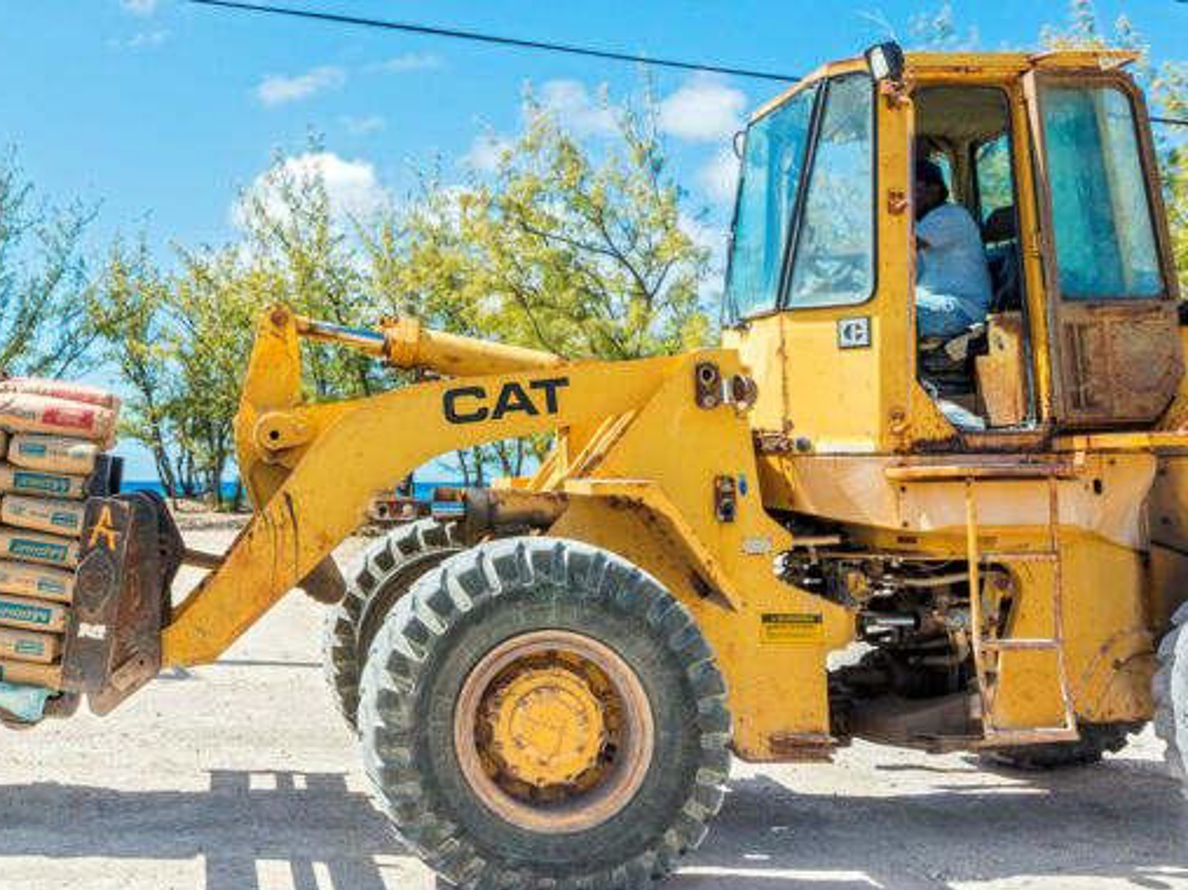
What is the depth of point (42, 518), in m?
4.887
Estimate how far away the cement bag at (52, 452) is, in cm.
493.4
